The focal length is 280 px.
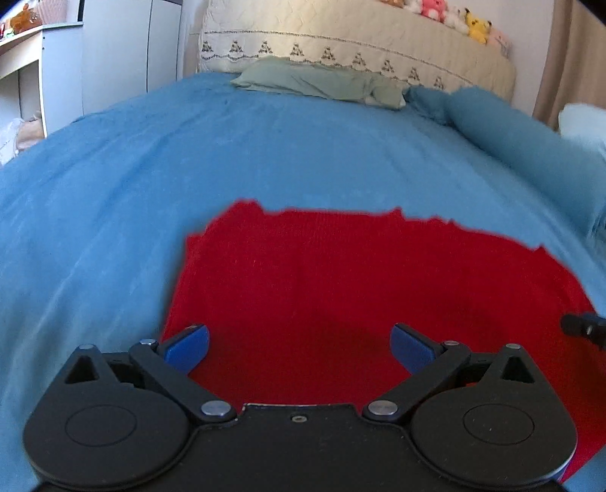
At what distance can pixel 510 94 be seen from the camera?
1096 millimetres

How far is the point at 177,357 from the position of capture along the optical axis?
10.1 centimetres

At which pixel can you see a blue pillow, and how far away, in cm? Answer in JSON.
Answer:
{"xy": [511, 125], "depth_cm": 59.4}

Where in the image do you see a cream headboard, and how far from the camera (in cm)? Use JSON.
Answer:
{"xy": [360, 41], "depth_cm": 104.9}

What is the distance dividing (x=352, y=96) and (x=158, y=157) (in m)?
0.833

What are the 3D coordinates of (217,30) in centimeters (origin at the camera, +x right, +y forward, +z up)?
(-40.8, 100.7, 113.3)

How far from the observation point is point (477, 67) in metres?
1.054

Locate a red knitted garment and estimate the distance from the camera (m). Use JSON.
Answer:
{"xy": [341, 273], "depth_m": 0.200}

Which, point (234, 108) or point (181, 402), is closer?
point (181, 402)

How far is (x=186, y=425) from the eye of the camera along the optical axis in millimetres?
51

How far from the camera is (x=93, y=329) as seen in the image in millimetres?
131

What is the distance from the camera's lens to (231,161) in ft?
1.086

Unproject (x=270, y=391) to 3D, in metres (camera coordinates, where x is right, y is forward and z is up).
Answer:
(-0.015, 0.130, -0.066)

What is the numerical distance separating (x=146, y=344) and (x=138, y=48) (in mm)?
1258

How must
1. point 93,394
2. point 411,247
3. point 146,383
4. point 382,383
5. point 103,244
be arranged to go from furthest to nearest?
point 411,247 → point 103,244 → point 382,383 → point 146,383 → point 93,394

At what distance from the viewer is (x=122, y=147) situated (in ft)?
1.094

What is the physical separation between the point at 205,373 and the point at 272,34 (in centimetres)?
145.5

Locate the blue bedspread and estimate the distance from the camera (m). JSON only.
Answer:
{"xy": [189, 159], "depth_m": 0.322}

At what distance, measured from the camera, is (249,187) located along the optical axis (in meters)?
0.284

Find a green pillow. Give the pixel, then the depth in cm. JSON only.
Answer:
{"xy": [322, 81], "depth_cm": 89.1}

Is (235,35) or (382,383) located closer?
(382,383)

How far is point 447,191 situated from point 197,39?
59.16 inches
